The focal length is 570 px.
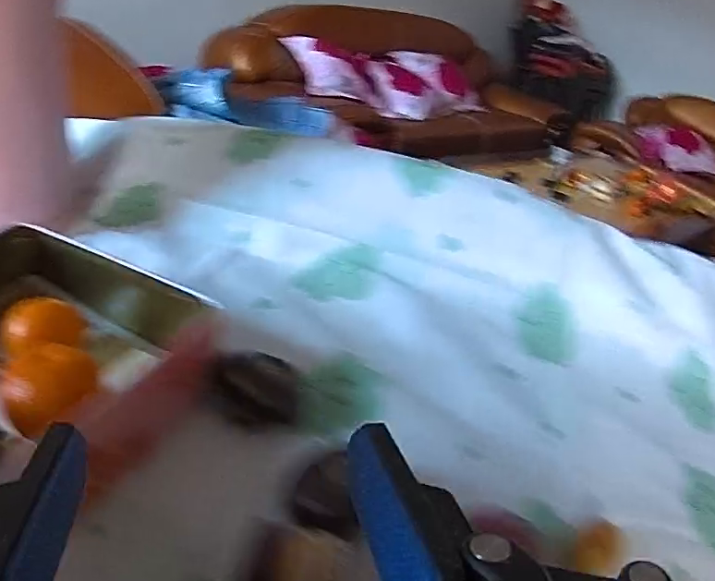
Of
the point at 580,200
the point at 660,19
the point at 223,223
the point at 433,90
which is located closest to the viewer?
the point at 223,223

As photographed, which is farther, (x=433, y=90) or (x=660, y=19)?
(x=660, y=19)

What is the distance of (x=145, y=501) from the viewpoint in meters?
0.203

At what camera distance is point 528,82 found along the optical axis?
382.7 cm

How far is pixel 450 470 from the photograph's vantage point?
250mm

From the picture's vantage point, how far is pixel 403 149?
2.356 m

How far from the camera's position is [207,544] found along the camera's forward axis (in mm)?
192

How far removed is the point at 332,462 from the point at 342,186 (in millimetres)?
252

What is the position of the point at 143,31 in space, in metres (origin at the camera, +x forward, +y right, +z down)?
(2.317, -0.942, -1.224)

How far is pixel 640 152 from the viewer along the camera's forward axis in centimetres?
299.8

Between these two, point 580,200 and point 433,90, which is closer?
point 580,200

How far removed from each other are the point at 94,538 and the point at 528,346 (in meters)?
0.273

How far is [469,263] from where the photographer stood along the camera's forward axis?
1.293 ft

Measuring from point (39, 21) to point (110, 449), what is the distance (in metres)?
0.289

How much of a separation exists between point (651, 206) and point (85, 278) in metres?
1.985

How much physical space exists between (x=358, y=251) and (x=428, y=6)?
11.788ft

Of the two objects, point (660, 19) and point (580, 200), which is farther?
point (660, 19)

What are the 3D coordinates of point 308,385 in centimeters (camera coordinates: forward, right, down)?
(28.3, -2.4, 4.8)

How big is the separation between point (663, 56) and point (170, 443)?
14.425 ft

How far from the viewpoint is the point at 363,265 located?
1.280ft

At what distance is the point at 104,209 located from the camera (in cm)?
41.6

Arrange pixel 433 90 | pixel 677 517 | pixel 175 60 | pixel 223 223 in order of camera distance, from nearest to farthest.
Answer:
pixel 677 517 → pixel 223 223 → pixel 175 60 → pixel 433 90

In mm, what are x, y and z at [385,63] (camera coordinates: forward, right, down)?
(2720, 185, -1136)
